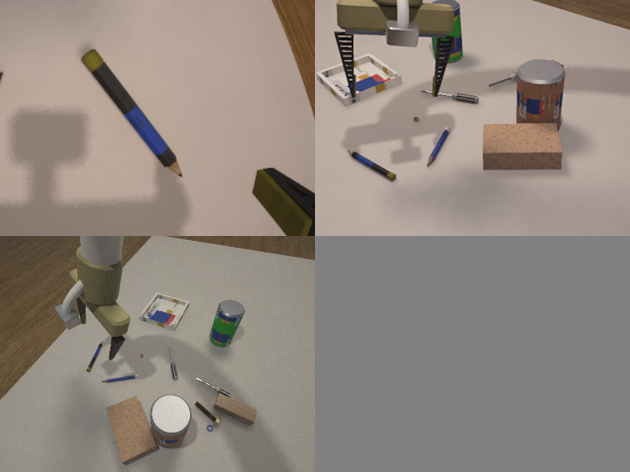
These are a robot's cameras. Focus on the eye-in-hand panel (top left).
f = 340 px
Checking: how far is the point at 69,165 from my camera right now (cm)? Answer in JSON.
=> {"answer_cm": 21.1}
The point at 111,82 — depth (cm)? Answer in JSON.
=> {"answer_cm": 20.4}
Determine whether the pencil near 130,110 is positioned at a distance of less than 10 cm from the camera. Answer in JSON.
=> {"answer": false}
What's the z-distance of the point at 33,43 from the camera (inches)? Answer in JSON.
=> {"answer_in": 7.5}
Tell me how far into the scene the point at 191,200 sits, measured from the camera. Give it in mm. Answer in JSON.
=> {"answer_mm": 251}
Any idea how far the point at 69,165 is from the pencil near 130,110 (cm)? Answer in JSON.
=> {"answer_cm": 5.3}
